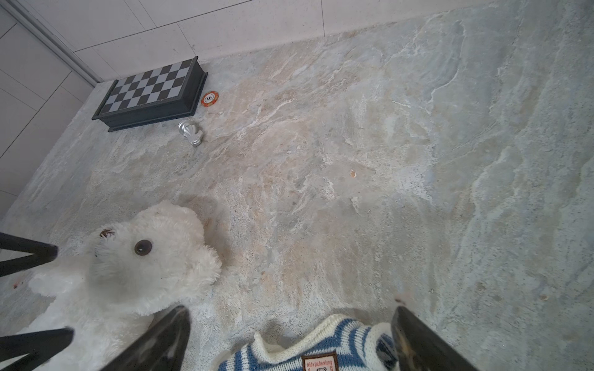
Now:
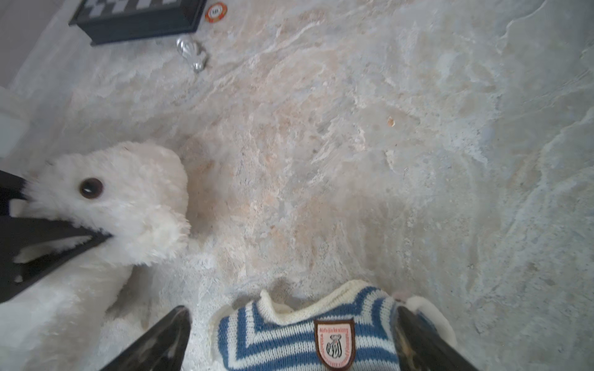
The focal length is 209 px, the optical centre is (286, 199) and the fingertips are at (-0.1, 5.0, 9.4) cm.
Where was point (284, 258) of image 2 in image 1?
[275, 300]
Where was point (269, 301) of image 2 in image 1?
[261, 342]
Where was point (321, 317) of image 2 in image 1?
[307, 353]
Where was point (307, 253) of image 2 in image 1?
[294, 294]
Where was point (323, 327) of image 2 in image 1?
[310, 362]
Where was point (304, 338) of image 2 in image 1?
out of view
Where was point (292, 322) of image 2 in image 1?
[282, 360]
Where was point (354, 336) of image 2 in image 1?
[337, 367]
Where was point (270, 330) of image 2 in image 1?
[263, 369]
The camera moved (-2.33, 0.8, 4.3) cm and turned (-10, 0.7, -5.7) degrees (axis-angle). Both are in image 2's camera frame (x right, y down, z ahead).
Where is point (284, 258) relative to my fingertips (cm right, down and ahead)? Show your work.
Match in image 1: (275, 300)
Lens distortion: small
Without the rotation = (275, 300) rotated by (10, -0.7, 5.7) degrees = (266, 257)
Shift in x = 266 - 284 = -18 px
Pixels from centre = 266 - 286 = -20 px
Depth = (focal length * move right - pixels from centre * move ahead) / shift = (209 * (-2.33) - (-20) * 4.3) / (-18) = (-486.97 - (-86)) / (-18) = -400.97 / (-18) = 22.3 cm
Right of the camera ≈ -0.1 cm
Down from the camera ≈ 5.9 cm
From the fingertips = (right, down, depth) - fingertips = (-0.1, 5.9, 22.3) - (-0.1, 5.0, 9.4) = (0.0, 0.9, 12.9) cm
Is that point where the fingertips would close? no
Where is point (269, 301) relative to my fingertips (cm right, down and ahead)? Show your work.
Match in image 1: (261, 342)
Lens distortion: small, but non-square pixels can throw off triangulation
Depth ≈ 17.9 cm
Right of the camera ≈ -1.4 cm
Down from the camera ≈ 8.2 cm
From the fingertips = (right, down, depth) - fingertips = (-1.4, 8.2, 17.9) - (-0.1, 5.0, 9.4) = (-1.3, 3.2, 8.5) cm
Is that point where the fingertips would close? no
